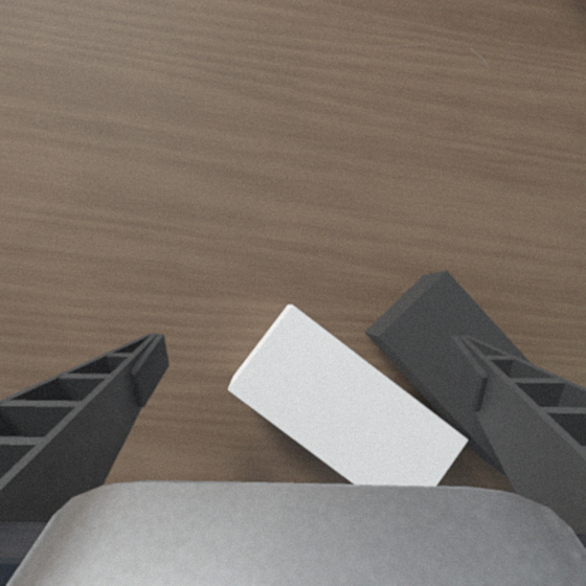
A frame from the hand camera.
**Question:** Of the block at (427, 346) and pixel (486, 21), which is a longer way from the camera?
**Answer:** pixel (486, 21)

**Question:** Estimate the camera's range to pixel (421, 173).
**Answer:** 6.2 inches

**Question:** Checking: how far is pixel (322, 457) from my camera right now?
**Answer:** 5.0 inches

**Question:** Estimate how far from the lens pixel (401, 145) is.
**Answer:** 6.2 inches

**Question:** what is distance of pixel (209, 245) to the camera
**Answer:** 5.9 inches

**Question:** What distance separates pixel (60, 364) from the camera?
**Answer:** 5.6 inches

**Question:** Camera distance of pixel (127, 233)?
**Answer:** 5.8 inches

